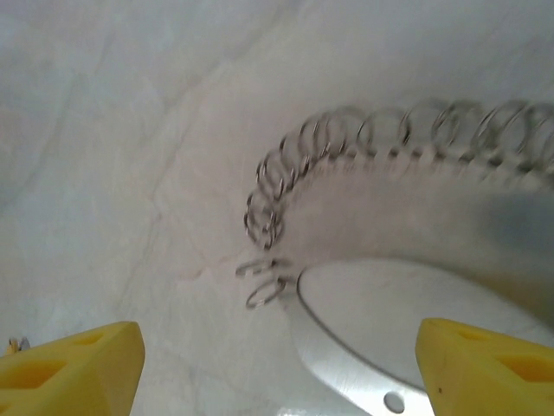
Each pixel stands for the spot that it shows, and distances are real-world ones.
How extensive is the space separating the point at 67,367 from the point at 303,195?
12.9 cm

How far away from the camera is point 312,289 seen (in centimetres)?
17.1

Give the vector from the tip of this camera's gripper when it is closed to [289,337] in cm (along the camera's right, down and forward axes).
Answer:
(0.7, 3.1, 8.2)

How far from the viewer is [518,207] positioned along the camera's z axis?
12.6 centimetres

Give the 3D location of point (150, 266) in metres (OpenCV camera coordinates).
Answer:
(-0.088, 0.041, 0.242)

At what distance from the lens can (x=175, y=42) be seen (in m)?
0.25

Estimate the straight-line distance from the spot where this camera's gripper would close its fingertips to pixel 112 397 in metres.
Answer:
0.04

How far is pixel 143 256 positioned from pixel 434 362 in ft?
0.69

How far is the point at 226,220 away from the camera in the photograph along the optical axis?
0.674 feet

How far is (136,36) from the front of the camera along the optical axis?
27.4cm

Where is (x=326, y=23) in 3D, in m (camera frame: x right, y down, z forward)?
(0.028, -0.097, 0.177)

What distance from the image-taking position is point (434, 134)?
0.14 meters

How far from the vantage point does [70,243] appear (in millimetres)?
308

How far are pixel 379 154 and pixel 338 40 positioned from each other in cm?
6.5

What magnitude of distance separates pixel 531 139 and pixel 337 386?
0.13 metres

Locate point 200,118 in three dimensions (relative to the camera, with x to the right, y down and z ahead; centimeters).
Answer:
(-4.8, -6.0, 22.5)

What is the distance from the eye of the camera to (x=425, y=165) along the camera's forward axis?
145mm

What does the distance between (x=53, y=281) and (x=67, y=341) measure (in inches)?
11.54

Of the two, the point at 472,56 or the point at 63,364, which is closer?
the point at 63,364

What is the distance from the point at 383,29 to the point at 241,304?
0.16 meters

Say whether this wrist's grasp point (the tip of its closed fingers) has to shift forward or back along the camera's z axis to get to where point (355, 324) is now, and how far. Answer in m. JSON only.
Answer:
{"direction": "forward", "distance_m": 0.064}

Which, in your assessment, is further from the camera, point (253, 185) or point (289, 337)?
point (253, 185)

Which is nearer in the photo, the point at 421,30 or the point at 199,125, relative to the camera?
the point at 421,30

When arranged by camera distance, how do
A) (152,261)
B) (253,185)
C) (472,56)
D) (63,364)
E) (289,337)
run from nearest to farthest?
(63,364), (472,56), (289,337), (253,185), (152,261)

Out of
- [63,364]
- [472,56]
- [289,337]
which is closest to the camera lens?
[63,364]

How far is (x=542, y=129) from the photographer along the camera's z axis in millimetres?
124

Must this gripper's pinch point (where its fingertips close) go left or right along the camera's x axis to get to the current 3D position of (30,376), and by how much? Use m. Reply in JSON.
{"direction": "left", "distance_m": 0.053}
